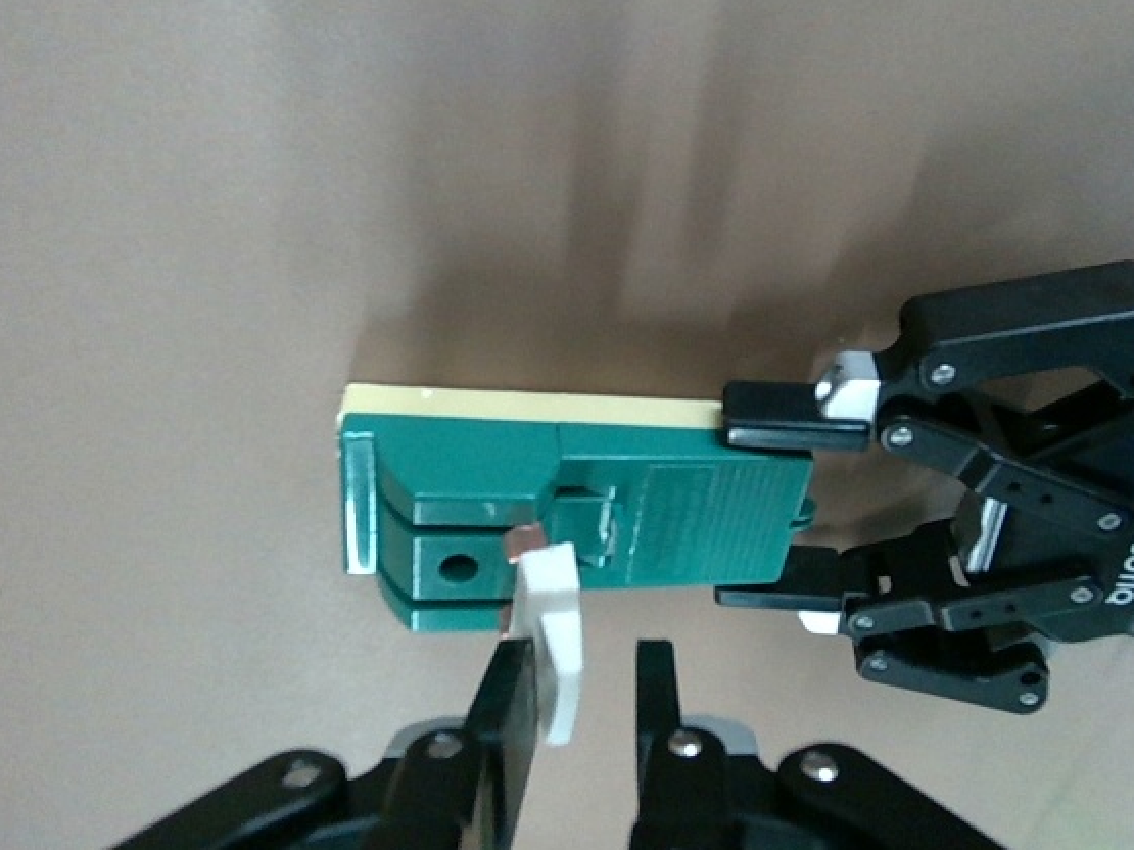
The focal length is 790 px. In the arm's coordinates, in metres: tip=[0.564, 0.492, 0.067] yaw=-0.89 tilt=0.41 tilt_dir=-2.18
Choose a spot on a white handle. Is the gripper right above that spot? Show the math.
White handle: at (554, 638)
Going straight down, the gripper lands at: (572, 557)
Offset right in the picture ~ -0.006 m
Offset up in the picture ~ 0.019 m, ignoring height (the point only appears below the landing spot because of the viewpoint)
Picture right, in the arm's axes = (cos(yaw), sin(yaw)) = (cos(-0.89), sin(-0.89)) = (0.629, -0.777)
Picture up, in the arm's axes = (-sin(yaw), cos(yaw)) = (0.777, 0.629)
Move = offset right * picture right + offset up * picture up = -0.006 * (0.629, -0.777) + 0.019 * (0.777, 0.629) = (0.011, 0.017) m
Target = tip + move = (0.564, 0.492) + (0.011, 0.017) = (0.575, 0.509) m
Length of the move = sqrt(0.011**2 + 0.017**2) = 0.02025 m
Lined up (within 0.02 m)? 0.02025 >= 0.02, so no
